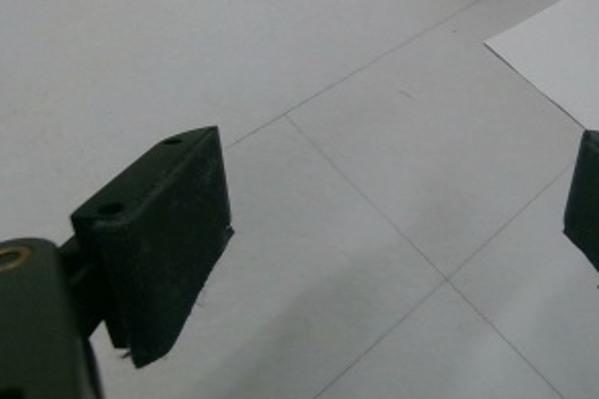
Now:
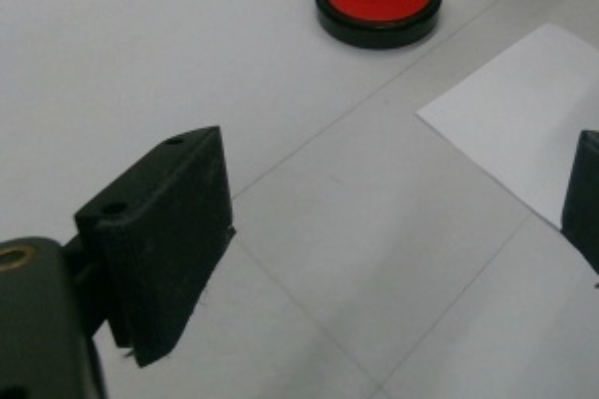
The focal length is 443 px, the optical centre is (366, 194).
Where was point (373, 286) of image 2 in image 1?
[442, 194]
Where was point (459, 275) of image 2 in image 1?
[527, 193]
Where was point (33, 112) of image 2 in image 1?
[103, 10]
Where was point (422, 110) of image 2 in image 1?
[491, 40]
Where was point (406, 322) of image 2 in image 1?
[474, 230]
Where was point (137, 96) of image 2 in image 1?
[206, 4]
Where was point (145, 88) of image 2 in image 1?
out of view
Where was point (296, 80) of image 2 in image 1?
[364, 3]
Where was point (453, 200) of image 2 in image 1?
[521, 125]
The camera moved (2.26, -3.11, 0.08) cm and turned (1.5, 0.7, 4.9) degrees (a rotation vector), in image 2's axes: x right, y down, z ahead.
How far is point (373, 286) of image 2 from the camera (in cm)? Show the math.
Same point in image 1: (442, 194)
Lens distortion: small
Without the rotation = (442, 194) rotated by (-1.5, -0.7, -4.9) degrees = (437, 199)
Parallax in y = 199 - 286 = -87 px
Pixels from centre = 199 - 194 = 5 px
Depth = (focal length · move down - pixels from centre · move ahead) / parallax = (443 · (-3.11) - 5 · 0.08) / (-87) = (-1377.73 - 0.4) / (-87) = -1378.13 / (-87) = 15.8 cm
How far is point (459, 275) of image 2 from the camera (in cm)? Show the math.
Same point in image 1: (527, 193)
Lens distortion: small
Without the rotation = (527, 193) rotated by (-1.5, -0.7, -4.9) degrees = (521, 191)
Parallax in y = 191 - 275 = -84 px
Pixels from centre = 191 - 194 = -3 px
Depth = (focal length · move down - pixels from centre · move ahead) / parallax = (443 · (-3.11) - (-3) · 0.08) / (-84) = (-1377.73 - (-0.24)) / (-84) = -1377.49 / (-84) = 16.4 cm
